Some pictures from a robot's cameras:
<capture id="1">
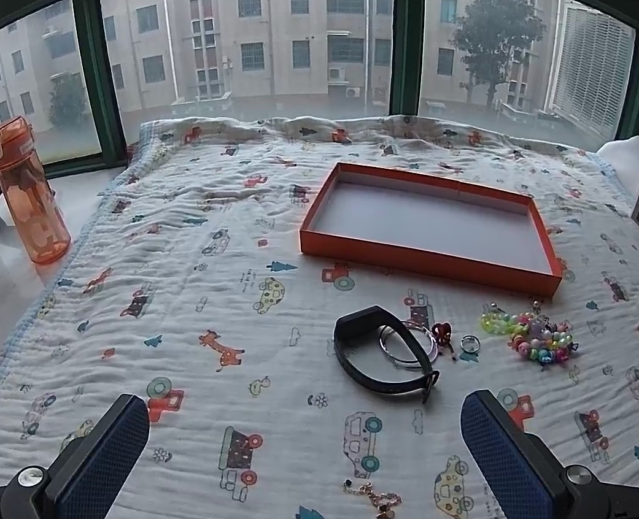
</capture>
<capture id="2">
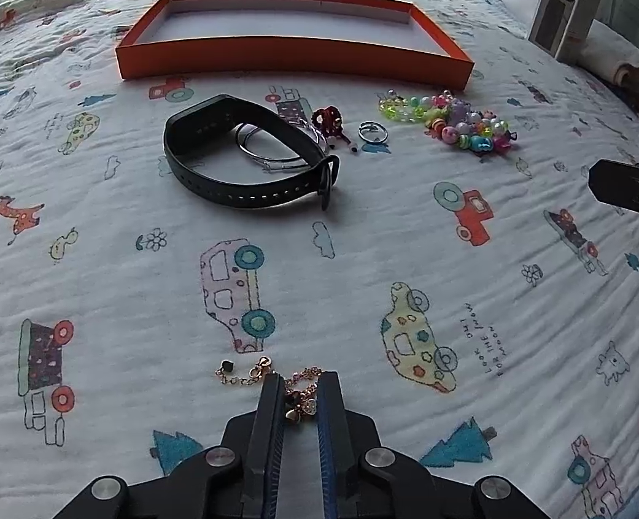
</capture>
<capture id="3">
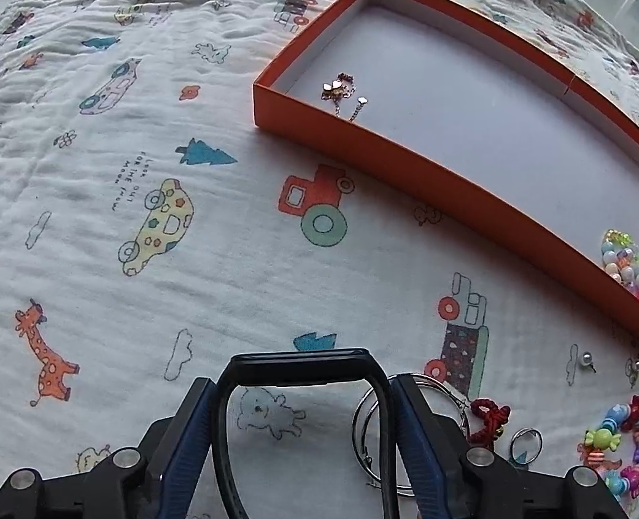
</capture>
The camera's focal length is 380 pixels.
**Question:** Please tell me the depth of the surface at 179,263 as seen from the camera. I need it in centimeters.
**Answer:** 15.9 cm

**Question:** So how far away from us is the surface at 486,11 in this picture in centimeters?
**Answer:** 29.0 cm

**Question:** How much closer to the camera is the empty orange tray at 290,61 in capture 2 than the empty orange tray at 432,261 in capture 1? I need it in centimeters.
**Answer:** 11.7 cm

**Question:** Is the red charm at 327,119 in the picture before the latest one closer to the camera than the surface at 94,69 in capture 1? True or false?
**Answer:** true

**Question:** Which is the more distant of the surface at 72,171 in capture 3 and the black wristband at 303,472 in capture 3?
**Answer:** the surface at 72,171 in capture 3

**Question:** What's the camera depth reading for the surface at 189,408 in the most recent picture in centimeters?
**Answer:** 9.2 cm

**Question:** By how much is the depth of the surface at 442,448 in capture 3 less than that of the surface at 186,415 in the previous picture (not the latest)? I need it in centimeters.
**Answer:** 4.3 cm

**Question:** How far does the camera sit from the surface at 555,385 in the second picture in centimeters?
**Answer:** 13.8 cm

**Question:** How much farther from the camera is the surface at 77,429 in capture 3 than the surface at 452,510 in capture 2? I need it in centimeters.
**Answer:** 6.3 cm

